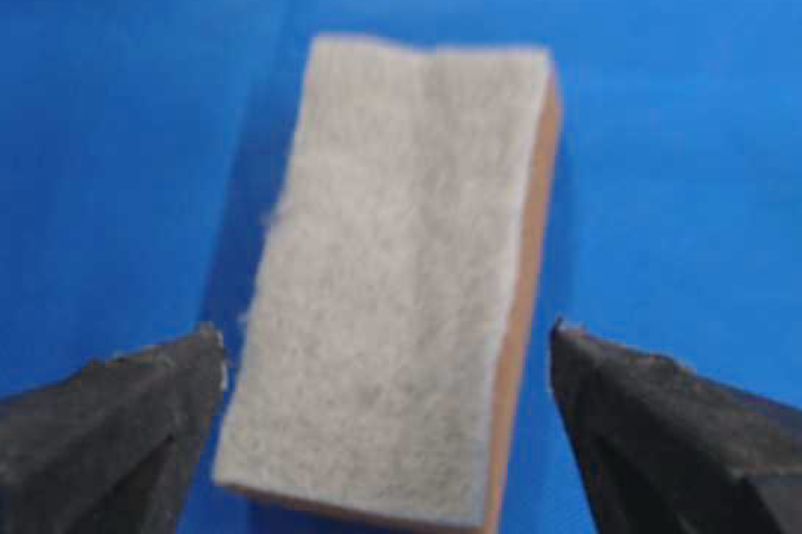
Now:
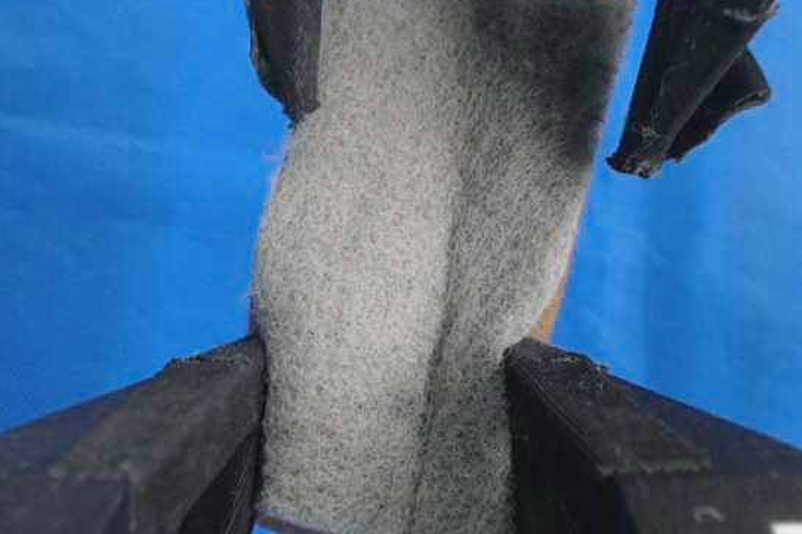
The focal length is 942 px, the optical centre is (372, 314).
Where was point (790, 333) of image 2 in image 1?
out of view
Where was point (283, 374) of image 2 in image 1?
moved
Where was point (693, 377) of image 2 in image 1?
out of view
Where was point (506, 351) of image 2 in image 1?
moved
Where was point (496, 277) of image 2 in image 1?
moved
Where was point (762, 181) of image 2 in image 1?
out of view
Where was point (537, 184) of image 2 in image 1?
moved
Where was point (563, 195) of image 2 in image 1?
moved
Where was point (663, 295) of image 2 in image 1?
out of view
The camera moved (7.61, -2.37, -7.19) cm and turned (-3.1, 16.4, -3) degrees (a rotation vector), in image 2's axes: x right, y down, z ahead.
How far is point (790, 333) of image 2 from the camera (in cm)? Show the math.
Same point in image 1: out of view, so can't triangulate
Depth by eye ≈ 30.5 cm
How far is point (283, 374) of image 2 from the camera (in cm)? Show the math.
Same point in image 1: it moved, so can't triangulate
Depth by eye ≈ 14.1 cm
